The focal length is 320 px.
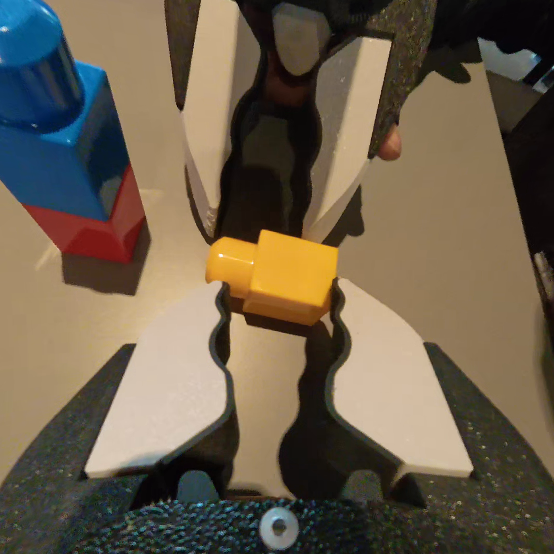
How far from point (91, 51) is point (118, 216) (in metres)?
0.14

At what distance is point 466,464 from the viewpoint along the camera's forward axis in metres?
0.06

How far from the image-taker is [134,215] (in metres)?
0.15

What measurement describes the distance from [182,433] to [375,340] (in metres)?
0.06

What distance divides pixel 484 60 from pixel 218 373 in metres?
0.72

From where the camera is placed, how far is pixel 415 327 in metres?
0.18

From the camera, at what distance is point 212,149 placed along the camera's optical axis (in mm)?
147

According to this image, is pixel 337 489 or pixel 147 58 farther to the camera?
pixel 147 58

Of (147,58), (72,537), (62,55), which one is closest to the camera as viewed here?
(72,537)

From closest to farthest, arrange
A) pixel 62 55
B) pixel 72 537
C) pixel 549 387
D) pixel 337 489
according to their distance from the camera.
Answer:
pixel 72 537 < pixel 62 55 < pixel 337 489 < pixel 549 387

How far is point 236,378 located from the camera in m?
0.15

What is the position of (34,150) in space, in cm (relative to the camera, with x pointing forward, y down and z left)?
(9.7, -3.5, 6.9)

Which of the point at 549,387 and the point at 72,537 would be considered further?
the point at 549,387

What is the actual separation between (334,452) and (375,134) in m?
0.12

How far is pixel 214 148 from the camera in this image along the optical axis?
14.7 cm

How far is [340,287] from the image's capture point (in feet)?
0.40

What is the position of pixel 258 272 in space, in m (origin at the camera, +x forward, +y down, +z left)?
(0.140, -0.001, 0.008)

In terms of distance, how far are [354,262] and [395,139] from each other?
66 millimetres

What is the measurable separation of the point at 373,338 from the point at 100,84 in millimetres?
113

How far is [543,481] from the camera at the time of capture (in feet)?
0.18

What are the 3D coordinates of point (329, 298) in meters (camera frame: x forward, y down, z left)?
(0.142, 0.010, -0.024)

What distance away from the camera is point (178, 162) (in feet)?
0.63

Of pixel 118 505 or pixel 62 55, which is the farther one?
pixel 62 55
